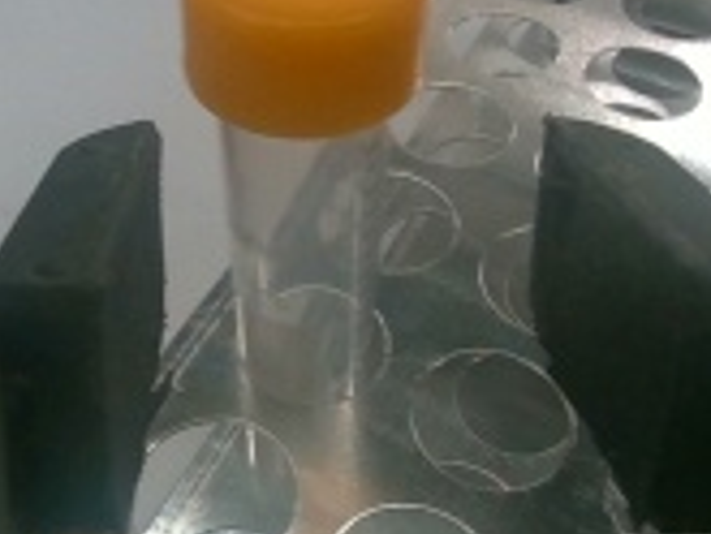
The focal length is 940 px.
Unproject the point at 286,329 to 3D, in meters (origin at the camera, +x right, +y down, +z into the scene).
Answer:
(-0.008, 0.007, 0.103)

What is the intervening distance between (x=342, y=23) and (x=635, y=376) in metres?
0.04

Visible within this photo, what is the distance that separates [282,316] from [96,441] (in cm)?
2.9

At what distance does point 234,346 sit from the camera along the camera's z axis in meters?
0.12

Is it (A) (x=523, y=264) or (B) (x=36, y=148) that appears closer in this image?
(A) (x=523, y=264)

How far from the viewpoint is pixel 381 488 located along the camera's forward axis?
10.6 cm

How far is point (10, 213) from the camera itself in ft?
0.74

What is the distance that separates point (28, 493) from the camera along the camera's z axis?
0.258 feet

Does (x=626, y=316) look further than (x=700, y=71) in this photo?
No

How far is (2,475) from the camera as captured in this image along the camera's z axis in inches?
2.35

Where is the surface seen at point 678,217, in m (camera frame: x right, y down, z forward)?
(0.027, -0.004, 0.081)

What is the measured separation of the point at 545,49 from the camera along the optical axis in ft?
0.52

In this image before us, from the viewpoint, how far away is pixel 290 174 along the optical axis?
8.4 cm

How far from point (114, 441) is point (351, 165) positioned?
0.03 m

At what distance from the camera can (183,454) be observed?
0.353ft

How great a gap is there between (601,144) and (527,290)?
0.04 meters

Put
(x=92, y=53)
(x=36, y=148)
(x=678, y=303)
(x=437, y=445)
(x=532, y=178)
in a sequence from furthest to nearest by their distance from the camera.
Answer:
(x=92, y=53)
(x=36, y=148)
(x=532, y=178)
(x=437, y=445)
(x=678, y=303)

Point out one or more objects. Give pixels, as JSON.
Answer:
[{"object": "single clear orange-capped tube", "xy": [303, 122]}]
